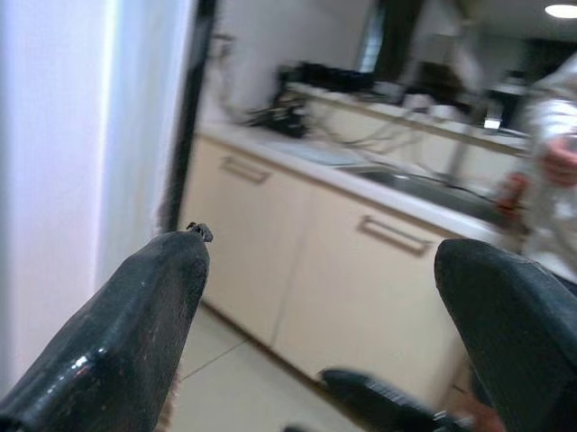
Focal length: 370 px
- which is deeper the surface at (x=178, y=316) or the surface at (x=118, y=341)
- Looks like the surface at (x=178, y=316).
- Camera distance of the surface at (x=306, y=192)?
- The surface at (x=306, y=192) sits about 102.6 centimeters away.
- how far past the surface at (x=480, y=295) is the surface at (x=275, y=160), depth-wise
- by 98.3 centimeters
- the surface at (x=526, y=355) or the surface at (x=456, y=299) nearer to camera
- It's the surface at (x=526, y=355).
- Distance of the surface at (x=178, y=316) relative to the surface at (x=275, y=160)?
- Close to 100.3 centimeters.
